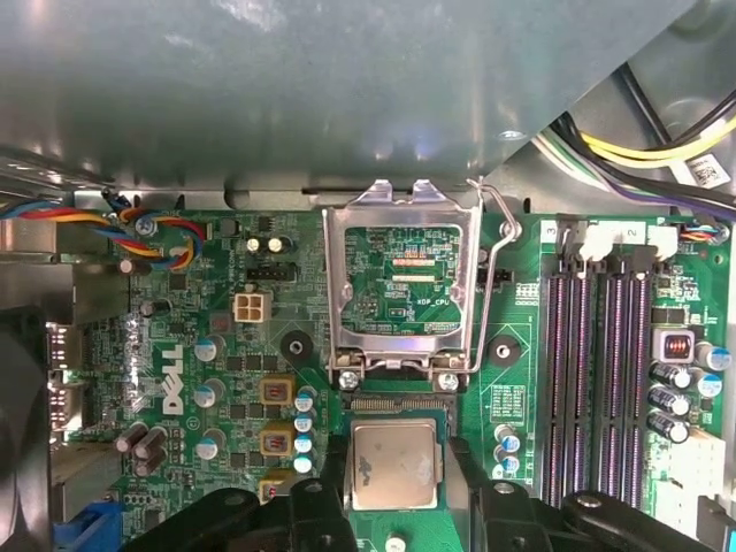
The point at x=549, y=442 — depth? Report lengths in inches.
6.3 inches.
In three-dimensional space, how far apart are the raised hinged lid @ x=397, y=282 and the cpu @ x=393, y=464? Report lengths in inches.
2.5 inches.
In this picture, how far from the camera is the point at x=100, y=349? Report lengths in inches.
6.6 inches.
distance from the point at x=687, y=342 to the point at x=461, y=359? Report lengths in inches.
3.1 inches.
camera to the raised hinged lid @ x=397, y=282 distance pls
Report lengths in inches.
6.4 inches.
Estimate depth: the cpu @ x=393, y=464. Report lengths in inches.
6.2 inches.
